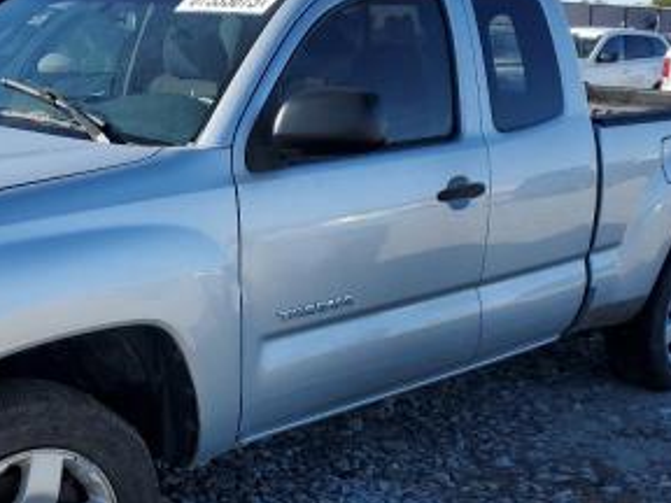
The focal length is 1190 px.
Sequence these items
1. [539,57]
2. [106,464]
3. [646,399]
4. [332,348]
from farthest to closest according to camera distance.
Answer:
[646,399] > [539,57] > [332,348] > [106,464]

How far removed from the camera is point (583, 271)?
15.7 feet

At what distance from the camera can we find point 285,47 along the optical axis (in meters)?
3.54

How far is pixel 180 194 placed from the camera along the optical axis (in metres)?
3.12

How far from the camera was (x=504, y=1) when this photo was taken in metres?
4.51

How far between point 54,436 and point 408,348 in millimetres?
1431

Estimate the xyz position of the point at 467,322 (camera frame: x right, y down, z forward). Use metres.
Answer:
(0.44, 0.24, 4.17)

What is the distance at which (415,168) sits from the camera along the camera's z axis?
3.87 meters

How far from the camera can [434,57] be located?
4.13 metres

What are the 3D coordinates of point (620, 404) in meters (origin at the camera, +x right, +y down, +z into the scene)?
(1.24, 0.67, 5.43)

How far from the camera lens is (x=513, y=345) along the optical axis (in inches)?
178

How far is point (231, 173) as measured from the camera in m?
3.27

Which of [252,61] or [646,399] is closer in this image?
[252,61]

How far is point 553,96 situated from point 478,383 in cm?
152

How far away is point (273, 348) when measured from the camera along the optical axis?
344 cm

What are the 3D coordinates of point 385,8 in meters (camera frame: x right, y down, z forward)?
(0.16, -0.80, 3.99)

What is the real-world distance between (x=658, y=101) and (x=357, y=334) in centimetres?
316

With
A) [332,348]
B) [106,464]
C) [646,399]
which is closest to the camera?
[106,464]

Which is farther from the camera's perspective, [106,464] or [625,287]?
[625,287]

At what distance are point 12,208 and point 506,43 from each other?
7.43 feet

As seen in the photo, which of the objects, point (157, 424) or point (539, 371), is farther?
point (539, 371)

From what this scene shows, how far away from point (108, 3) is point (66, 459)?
171 centimetres

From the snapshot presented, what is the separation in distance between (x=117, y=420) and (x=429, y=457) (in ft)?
6.01
